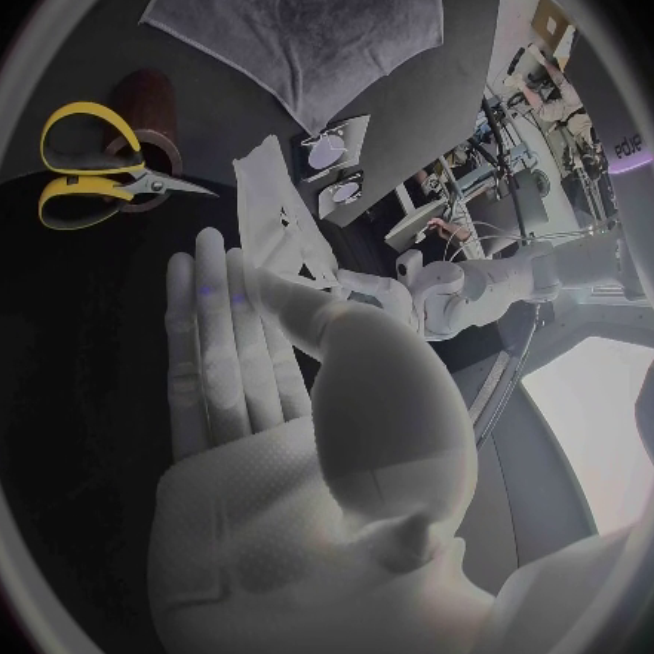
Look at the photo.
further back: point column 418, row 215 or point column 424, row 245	Point column 424, row 245.
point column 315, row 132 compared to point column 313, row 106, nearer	Point column 313, row 106.
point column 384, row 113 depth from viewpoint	325 millimetres.
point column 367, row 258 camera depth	1989 millimetres.
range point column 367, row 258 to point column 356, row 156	1621 millimetres.
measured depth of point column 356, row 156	421 millimetres.
